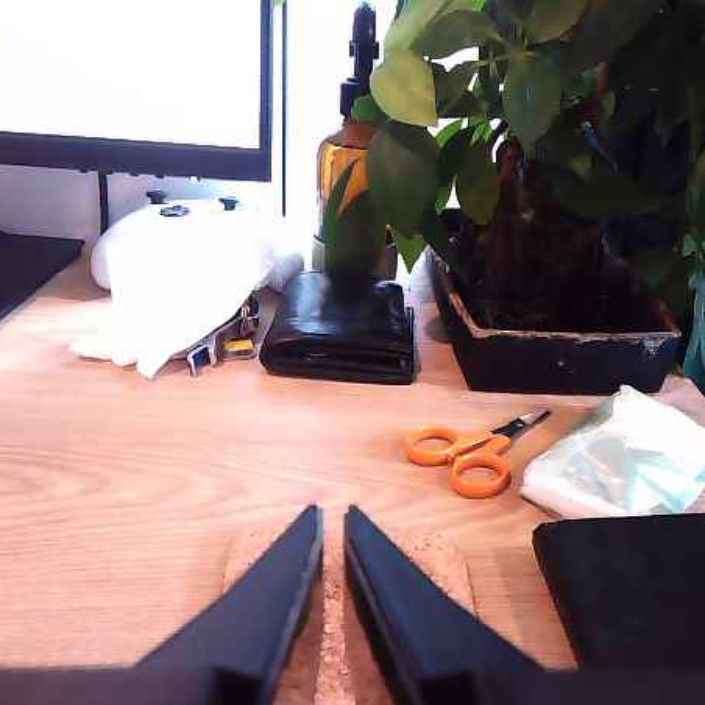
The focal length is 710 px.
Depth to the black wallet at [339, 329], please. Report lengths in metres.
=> about 0.424 m
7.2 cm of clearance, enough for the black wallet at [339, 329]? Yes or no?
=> no
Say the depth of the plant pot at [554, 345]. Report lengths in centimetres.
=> about 39.6 cm
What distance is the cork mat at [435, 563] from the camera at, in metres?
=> about 0.295 m
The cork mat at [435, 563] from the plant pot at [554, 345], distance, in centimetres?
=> about 16.2 cm
